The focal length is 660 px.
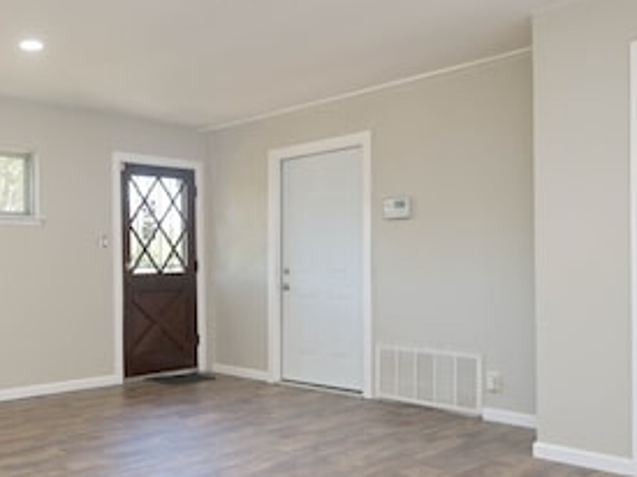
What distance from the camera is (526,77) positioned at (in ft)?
16.7

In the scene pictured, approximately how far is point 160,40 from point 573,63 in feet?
7.87

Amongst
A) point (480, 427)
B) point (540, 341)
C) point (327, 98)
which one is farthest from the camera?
point (327, 98)

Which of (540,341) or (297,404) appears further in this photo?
(297,404)

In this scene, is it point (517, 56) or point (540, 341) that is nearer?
point (540, 341)

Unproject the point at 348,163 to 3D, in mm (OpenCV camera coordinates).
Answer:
(207, -658, 6066)

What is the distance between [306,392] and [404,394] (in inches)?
33.7

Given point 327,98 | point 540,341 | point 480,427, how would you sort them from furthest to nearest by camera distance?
point 327,98 > point 480,427 > point 540,341

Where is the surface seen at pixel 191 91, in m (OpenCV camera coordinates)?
(-1.09, -1.24, 5.48)

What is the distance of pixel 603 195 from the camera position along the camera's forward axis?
409 centimetres

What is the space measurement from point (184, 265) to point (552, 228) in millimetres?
3795

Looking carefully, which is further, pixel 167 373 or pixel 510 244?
pixel 167 373

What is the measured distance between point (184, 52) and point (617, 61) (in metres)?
2.50

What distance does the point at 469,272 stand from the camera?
213 inches

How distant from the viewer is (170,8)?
3.66 m

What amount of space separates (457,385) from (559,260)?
5.17 feet

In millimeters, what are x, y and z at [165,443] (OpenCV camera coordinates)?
(-992, 1328, 4120)

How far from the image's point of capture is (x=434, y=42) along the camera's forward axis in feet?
15.6

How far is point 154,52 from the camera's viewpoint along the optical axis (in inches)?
173

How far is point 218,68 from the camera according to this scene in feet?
16.0

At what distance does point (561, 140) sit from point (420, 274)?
172 cm

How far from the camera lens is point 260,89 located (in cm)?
561

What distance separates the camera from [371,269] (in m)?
5.83
